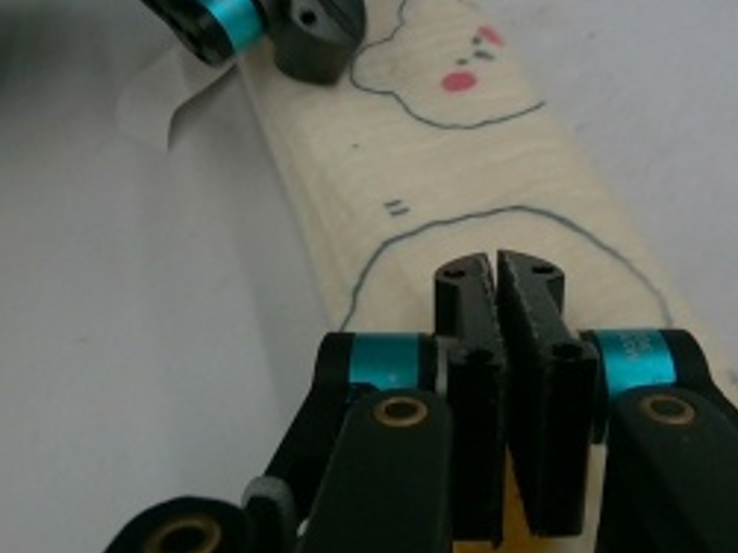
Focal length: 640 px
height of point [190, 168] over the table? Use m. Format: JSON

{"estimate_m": 0.000}

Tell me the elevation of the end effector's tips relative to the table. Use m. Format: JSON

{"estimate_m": 0.039}

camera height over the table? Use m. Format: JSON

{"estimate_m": 0.140}

